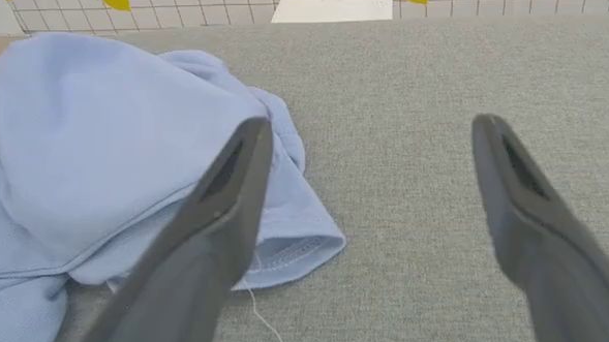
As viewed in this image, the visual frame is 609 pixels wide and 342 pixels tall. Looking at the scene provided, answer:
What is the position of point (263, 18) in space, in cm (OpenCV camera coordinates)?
(-8.5, -31.0, 100.2)

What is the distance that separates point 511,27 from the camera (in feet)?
1.287

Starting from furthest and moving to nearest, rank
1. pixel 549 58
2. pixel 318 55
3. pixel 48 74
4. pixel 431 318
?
pixel 318 55 > pixel 549 58 > pixel 48 74 > pixel 431 318

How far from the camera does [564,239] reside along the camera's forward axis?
7.4 cm

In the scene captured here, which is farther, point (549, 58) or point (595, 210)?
point (549, 58)

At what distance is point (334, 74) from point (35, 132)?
0.195 metres

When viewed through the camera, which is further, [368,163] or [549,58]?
[549,58]

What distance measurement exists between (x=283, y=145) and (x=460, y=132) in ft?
0.354

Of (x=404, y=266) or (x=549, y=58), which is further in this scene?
(x=549, y=58)

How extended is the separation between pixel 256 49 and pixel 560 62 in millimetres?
237

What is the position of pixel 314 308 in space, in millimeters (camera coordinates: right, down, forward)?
(5, 62, 241)

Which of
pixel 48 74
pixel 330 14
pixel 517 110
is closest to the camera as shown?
pixel 48 74

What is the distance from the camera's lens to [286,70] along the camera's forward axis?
0.382 meters

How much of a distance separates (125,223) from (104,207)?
0.040ft

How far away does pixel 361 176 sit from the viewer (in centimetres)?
29.1

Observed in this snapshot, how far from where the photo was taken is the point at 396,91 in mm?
344

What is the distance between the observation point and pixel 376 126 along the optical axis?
31.9 cm

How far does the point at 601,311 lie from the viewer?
64 mm

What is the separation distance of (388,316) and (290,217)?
6.5 centimetres

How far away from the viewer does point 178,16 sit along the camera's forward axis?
1.018 m

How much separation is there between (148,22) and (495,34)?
0.846 m

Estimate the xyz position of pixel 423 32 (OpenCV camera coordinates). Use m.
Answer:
(0.098, -0.115, 0.401)

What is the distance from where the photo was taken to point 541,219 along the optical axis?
7.9 centimetres
